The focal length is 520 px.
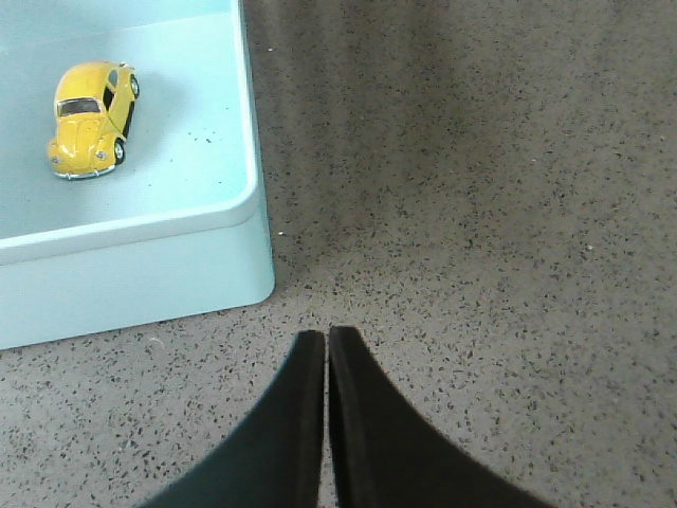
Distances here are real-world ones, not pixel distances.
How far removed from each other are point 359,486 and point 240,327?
0.237 meters

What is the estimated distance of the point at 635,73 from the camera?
15.43 inches

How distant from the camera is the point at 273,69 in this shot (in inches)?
16.77

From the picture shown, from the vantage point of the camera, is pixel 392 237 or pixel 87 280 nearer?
pixel 87 280

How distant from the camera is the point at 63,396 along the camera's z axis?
0.278 metres

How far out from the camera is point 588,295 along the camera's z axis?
0.292 metres

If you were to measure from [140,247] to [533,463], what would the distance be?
0.205 meters

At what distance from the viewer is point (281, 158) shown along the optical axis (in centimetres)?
36.8

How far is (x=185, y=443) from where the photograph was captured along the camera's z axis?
259 mm

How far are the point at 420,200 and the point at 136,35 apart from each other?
0.995 feet

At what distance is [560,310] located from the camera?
0.943ft

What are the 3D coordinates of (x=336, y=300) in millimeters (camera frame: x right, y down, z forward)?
(-1, 40, 299)

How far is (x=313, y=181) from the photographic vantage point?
1.158 ft

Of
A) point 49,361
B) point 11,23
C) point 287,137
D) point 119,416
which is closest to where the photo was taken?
point 119,416

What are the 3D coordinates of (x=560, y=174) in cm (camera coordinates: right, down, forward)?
(14.5, -3.7, 34.2)

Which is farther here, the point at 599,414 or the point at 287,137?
the point at 287,137

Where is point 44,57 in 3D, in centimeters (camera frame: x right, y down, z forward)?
(-25.3, -14.9, 45.0)

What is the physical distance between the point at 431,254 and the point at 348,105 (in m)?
0.145

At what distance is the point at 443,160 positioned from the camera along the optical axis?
0.356 metres

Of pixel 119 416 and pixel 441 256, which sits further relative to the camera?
pixel 441 256

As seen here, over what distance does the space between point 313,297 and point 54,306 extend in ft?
0.436

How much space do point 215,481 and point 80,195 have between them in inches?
13.43

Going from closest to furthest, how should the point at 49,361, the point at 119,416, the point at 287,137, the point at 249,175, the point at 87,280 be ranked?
the point at 249,175 < the point at 87,280 < the point at 119,416 < the point at 49,361 < the point at 287,137
